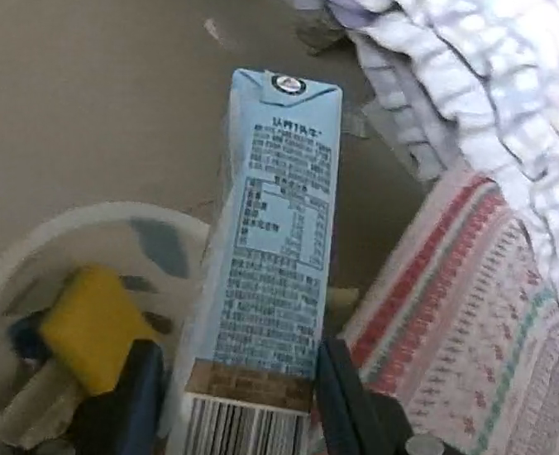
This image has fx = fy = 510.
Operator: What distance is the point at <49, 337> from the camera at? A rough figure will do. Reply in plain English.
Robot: The distance between the lens and the point at <49, 337> is 26 cm.
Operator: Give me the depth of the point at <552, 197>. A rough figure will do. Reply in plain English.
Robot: Relative to the camera, the point at <552, 197> sits at a depth of 45 cm.
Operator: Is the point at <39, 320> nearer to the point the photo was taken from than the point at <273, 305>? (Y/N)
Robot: N
